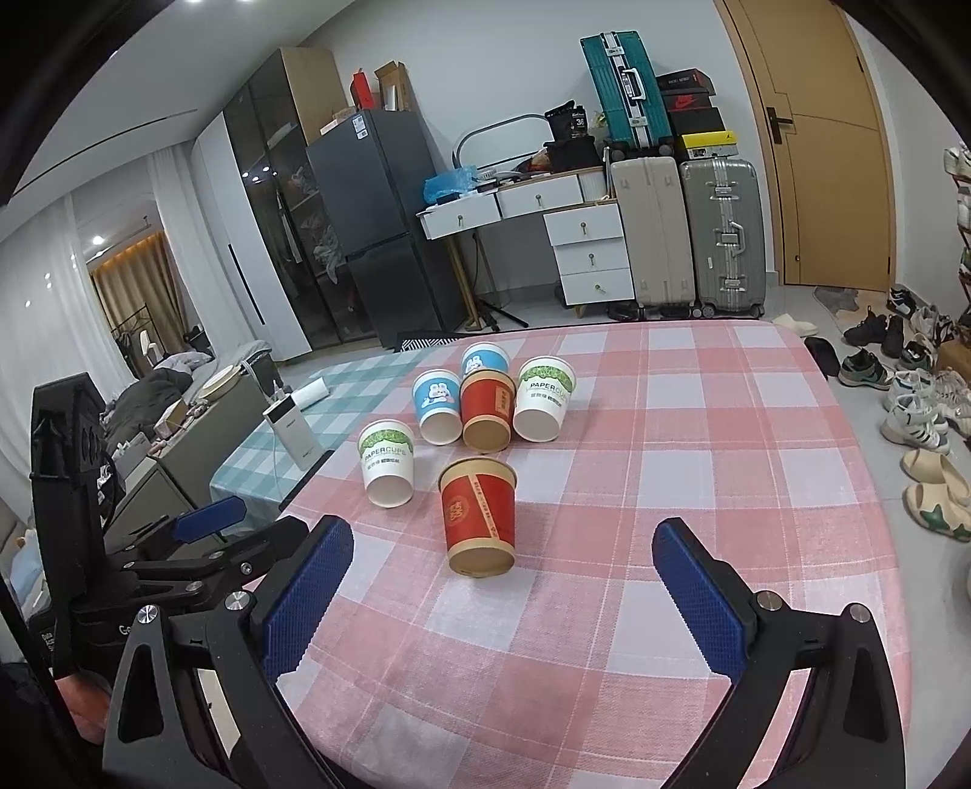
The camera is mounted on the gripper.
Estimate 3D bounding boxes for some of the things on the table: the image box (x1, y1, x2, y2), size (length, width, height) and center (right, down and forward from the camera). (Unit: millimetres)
red paper cup: [439, 458, 516, 578]; [73, 59, 75]; [1, 108, 290] mm

